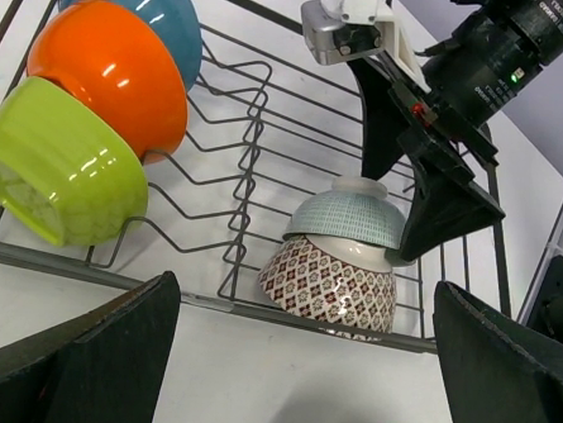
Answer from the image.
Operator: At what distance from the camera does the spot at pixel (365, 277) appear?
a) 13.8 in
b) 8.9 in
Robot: a) 13.8 in
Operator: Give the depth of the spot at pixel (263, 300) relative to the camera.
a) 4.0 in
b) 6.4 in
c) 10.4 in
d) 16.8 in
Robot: d) 16.8 in
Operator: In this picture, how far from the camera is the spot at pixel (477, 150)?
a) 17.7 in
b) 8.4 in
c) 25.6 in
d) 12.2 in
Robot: d) 12.2 in
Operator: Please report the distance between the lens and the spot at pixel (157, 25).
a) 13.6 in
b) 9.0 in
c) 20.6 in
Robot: a) 13.6 in
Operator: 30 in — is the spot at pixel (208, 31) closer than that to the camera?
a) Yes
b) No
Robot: a) Yes
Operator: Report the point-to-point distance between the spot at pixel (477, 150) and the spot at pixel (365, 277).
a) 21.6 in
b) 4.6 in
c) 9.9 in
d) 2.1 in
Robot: b) 4.6 in
